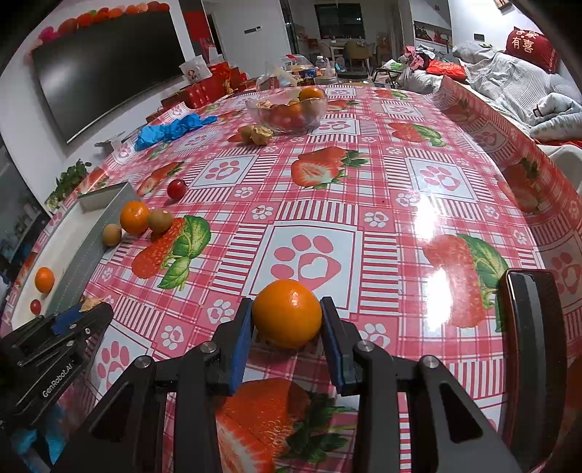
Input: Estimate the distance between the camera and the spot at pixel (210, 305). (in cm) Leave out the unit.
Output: 14.5
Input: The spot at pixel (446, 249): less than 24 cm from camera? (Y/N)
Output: Y
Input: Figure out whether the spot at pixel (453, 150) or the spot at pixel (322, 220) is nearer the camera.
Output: spot at pixel (322, 220)
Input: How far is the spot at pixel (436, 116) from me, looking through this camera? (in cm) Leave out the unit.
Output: 29.8
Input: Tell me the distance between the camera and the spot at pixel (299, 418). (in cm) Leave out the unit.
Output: 9.0
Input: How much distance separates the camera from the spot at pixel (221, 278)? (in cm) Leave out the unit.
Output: 15.8
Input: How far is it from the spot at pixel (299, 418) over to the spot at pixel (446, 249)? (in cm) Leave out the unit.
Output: 15.0
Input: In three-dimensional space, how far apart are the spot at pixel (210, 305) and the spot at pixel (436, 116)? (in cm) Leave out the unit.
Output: 47.4
